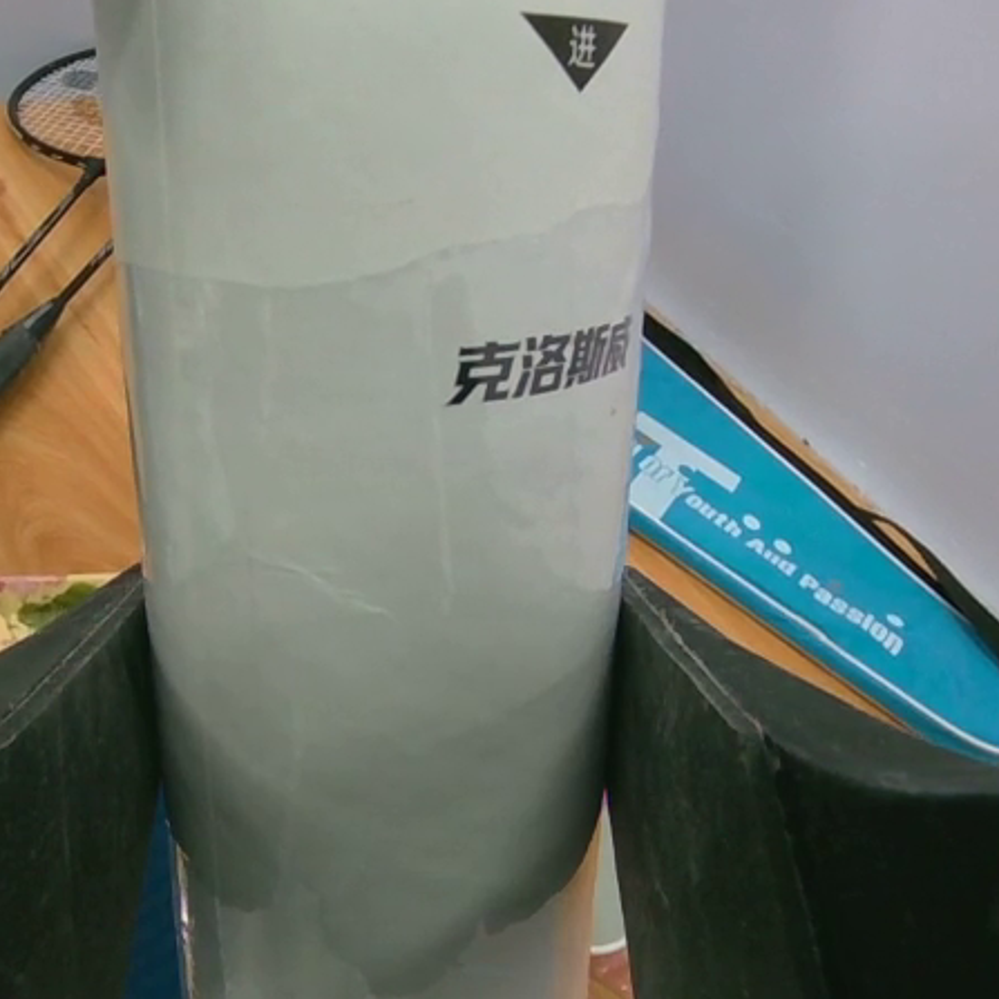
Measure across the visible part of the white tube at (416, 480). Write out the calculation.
Physical span ≈ 5.2 cm
Edge pixels: (141, 480), (626, 480)
Span in the image = 626 - 141 = 485 px
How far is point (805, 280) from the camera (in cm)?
72.9
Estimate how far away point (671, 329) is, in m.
0.81
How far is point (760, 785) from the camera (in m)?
0.08
